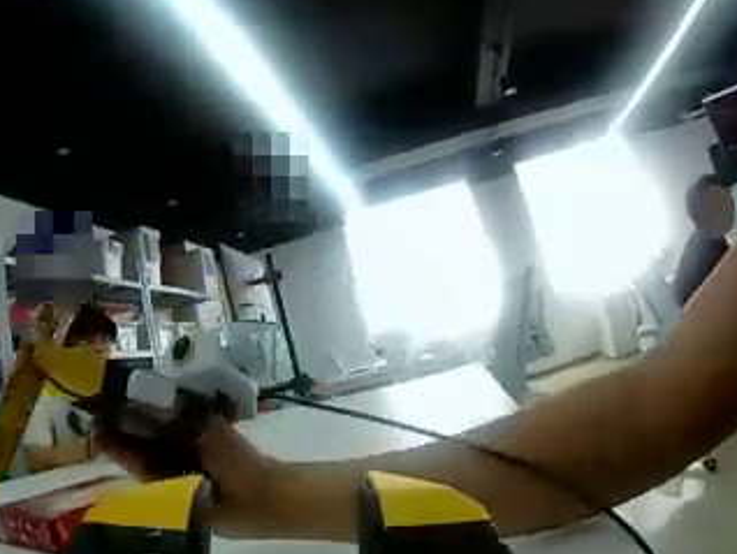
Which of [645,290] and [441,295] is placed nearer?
[645,290]

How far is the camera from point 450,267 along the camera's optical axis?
4884 mm

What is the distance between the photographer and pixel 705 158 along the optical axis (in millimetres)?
4514

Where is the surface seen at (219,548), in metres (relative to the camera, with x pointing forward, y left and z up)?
(0.426, 0.142, -0.278)

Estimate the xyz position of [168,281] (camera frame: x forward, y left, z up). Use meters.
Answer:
(4.330, 1.876, -0.054)

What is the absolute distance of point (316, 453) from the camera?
0.884 metres

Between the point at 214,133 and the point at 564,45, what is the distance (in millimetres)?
3030

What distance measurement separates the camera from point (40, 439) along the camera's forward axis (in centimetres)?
117.2

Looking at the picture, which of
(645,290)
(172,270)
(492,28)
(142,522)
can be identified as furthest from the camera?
(172,270)

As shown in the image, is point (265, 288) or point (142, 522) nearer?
point (142, 522)

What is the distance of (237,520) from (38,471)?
4.062 ft

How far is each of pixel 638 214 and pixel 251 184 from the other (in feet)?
13.239

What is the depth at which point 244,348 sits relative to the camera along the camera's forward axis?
388mm

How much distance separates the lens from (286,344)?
2.343 meters

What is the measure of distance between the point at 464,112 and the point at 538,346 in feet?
7.854

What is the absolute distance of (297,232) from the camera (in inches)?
210.47

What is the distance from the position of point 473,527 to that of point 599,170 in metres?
5.494

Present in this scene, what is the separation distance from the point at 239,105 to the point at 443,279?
261.2cm

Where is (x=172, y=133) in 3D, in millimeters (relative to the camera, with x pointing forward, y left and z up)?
(3357, 1457, 1082)

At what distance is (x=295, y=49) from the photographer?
9.844 feet

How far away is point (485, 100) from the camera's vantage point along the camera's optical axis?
4.261 metres

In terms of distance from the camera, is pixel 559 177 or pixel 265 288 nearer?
pixel 265 288

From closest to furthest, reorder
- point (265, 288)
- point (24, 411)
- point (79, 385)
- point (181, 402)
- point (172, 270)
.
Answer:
1. point (24, 411)
2. point (79, 385)
3. point (181, 402)
4. point (265, 288)
5. point (172, 270)
